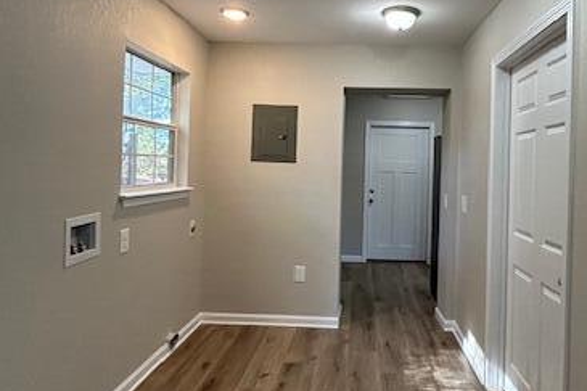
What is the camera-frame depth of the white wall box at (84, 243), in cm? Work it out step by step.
Opposite edges: (79, 215), (79, 263)
True size across the view: about 22.3 cm
Size in pixels = 263 - 215 = 48 px
Focal length: about 460 px
Depth = focal length * true size / size in pixels = 460 * 22.3 / 48 = 213.7 cm
